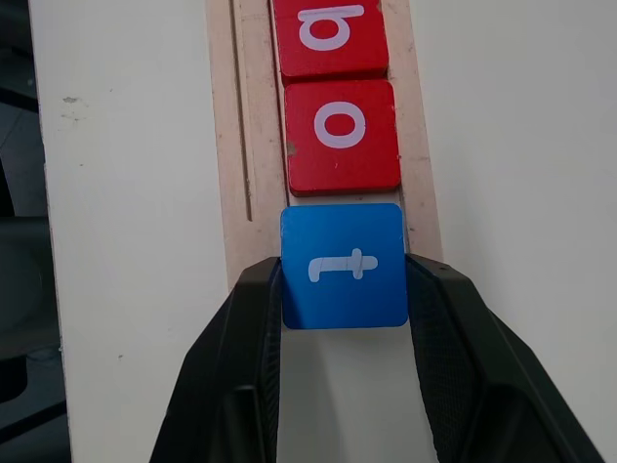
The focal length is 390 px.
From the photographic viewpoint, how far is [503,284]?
12.8 cm

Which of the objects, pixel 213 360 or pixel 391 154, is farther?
pixel 391 154

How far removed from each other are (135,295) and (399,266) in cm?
8.5

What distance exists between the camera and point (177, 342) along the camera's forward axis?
123mm

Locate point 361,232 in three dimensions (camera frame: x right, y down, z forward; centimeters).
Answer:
(1.3, 0.0, 9.4)

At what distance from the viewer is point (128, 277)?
0.411ft

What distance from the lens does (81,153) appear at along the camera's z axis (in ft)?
0.43

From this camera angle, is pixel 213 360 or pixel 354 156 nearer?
pixel 213 360

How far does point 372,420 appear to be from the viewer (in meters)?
0.11

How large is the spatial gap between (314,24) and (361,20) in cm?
1.3

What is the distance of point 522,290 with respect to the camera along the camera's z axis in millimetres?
128

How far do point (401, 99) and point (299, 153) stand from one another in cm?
3.6

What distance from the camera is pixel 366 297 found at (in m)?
0.09

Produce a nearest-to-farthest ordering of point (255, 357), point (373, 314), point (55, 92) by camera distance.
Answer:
point (255, 357) → point (373, 314) → point (55, 92)

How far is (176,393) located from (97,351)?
0.260 feet

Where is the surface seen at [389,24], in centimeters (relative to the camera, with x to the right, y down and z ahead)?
(2.3, -6.0, 11.2)

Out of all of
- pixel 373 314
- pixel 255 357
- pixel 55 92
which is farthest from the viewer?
pixel 55 92

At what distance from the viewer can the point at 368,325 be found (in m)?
0.09

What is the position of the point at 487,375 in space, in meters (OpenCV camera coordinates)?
(0.028, 0.022, 0.060)

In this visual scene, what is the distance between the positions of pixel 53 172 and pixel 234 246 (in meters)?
0.08

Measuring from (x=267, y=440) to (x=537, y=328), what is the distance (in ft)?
0.34

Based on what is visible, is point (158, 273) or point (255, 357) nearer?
point (255, 357)

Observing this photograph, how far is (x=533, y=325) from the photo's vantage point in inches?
5.02
